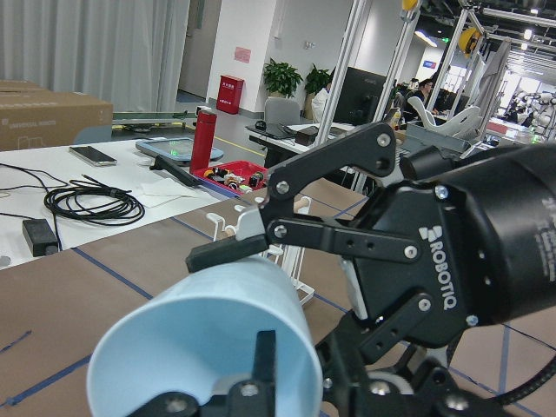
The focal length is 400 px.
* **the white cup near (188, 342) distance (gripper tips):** 5.9 cm
